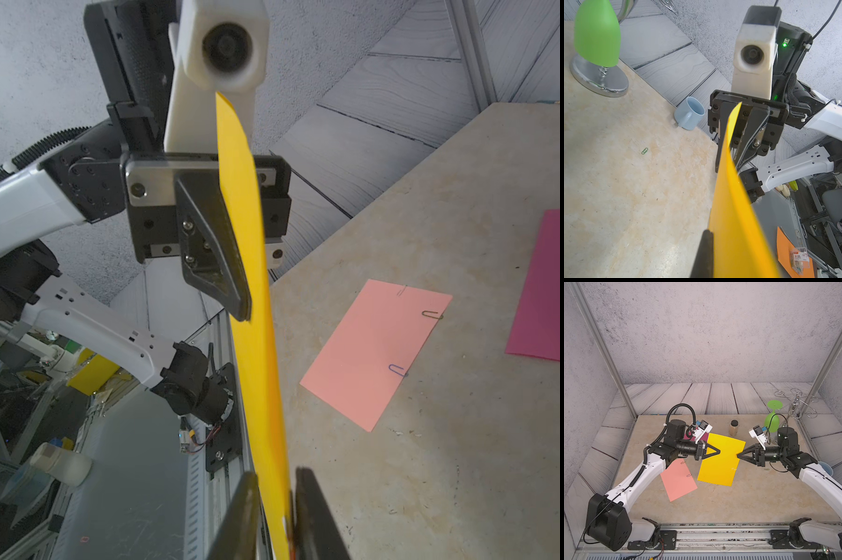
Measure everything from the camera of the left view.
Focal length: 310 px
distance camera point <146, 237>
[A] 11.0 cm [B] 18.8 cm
B
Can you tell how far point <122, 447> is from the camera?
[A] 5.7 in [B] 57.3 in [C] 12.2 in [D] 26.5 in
D
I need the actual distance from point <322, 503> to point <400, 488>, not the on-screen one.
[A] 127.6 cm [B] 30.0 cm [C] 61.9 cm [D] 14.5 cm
B
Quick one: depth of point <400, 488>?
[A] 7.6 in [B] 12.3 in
B
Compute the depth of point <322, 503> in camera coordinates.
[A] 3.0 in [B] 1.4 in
A
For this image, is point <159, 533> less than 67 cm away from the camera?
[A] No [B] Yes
B
